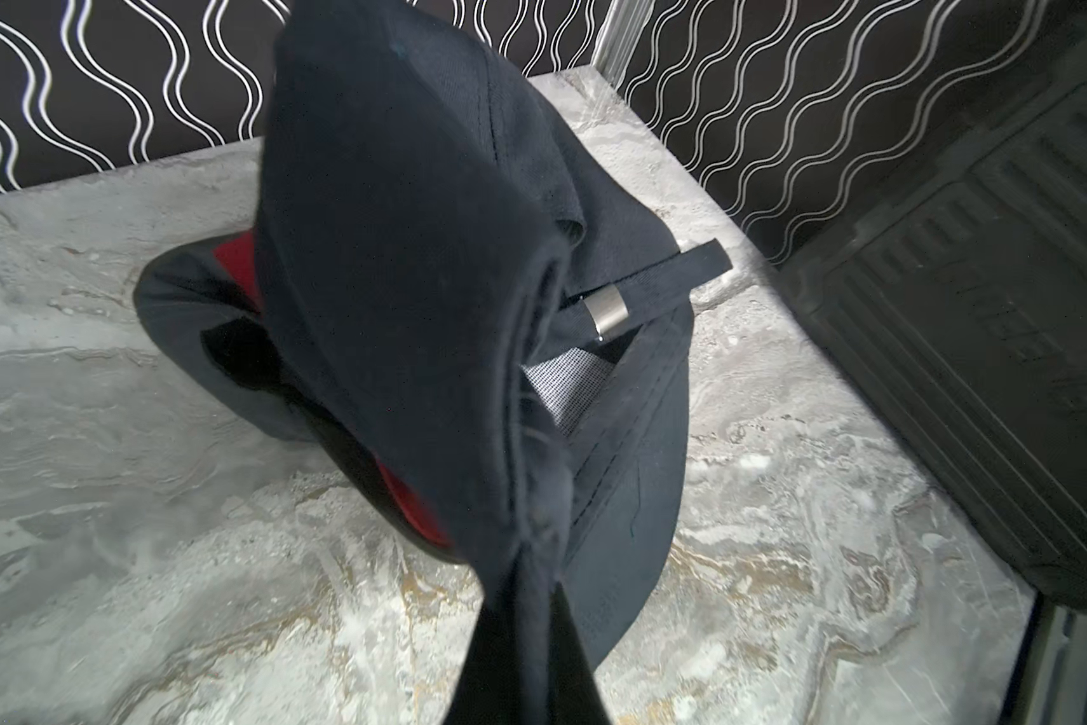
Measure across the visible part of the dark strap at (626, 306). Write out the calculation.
True size ≈ 2.0 cm
Edges: (614, 281), (636, 326)
Size in pixels = √((636 − 614)² + (326 − 281)²) = 50 px
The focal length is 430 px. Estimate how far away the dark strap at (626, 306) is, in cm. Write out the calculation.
Distance = focal length × true size ÷ size in pixels = 430 × 2.0 ÷ 50 = 17.2 cm
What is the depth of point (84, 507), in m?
0.233
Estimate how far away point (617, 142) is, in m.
0.509
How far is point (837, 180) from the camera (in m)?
0.454
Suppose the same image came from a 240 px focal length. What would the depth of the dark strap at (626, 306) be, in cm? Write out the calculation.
Distance = focal length × true size ÷ size in pixels = 240 × 2.0 ÷ 50 = 9.6 cm
